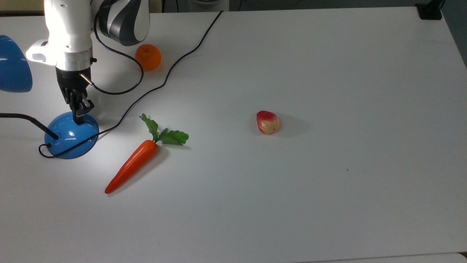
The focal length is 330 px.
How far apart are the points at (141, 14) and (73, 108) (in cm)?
30.9
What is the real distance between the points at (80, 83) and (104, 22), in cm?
15.5
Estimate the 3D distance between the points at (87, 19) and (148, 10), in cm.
13.4
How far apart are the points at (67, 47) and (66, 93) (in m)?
0.158
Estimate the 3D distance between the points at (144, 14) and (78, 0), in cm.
13.7
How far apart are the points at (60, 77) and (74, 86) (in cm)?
3.6
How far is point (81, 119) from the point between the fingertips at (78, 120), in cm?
1.7
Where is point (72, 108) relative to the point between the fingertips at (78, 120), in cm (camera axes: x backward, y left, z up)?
3.7, -0.1, 3.0
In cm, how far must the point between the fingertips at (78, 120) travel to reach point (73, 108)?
5.1
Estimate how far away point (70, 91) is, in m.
0.801
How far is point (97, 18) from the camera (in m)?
0.709
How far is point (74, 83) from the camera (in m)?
0.752
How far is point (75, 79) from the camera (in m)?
0.745
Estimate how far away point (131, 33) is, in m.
0.715
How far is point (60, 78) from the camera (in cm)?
74.6
